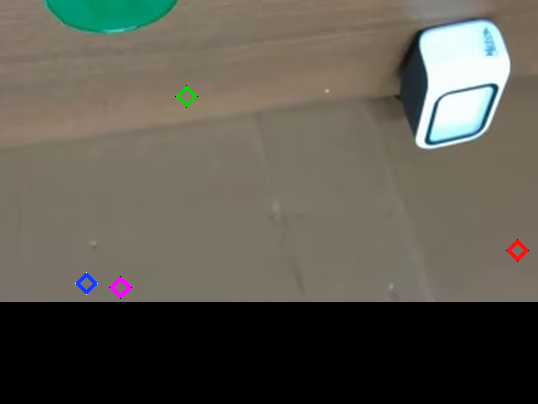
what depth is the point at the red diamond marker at Roughly 26.7 inches
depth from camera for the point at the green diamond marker Roughly 22.8 inches
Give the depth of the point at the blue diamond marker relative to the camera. Roughly 21.9 inches
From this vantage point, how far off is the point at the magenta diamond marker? Roughly 22.1 inches
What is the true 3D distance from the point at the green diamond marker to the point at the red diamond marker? Roughly 16.8 inches
